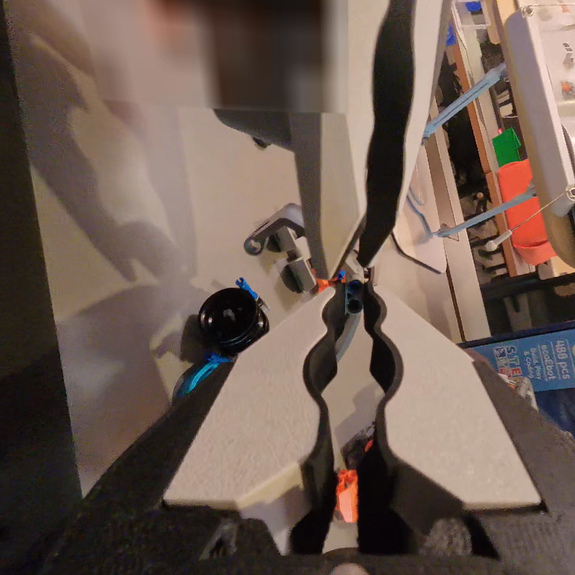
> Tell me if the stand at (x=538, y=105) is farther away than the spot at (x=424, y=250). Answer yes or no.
no
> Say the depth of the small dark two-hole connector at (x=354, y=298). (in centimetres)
14.0 cm
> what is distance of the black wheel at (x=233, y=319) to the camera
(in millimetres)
201 mm
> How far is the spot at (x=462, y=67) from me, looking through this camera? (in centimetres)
174.7 cm
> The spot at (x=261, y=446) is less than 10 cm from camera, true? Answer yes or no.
yes
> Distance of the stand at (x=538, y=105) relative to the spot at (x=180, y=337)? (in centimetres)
40.0 cm
